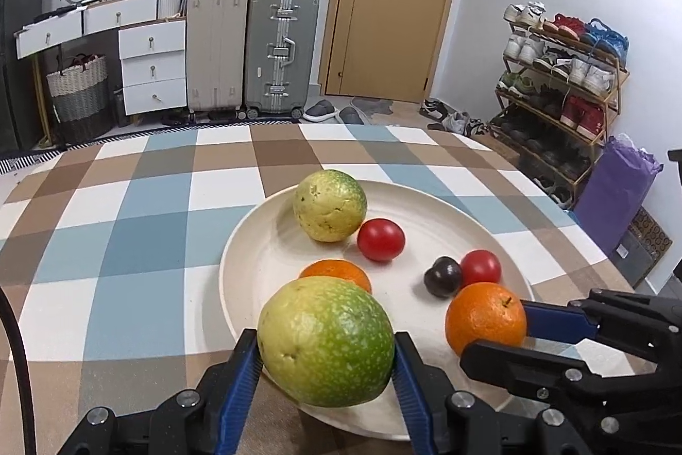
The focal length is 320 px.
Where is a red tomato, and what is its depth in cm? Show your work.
Position in the image: (381, 240)
Endpoints: (357, 240), (405, 240)
Size in pixels = 405 - 357 = 48 px
Actual size ≈ 3.2 cm
Distance from the camera = focal length · actual size / size in pixels = 320 · 3.2 / 48 = 21.3 cm
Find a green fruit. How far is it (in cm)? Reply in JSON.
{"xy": [324, 336], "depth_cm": 9.3}
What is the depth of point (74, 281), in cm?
16.9
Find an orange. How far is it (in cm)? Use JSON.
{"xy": [484, 310], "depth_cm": 12.3}
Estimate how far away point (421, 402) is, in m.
0.079
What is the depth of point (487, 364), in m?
0.112
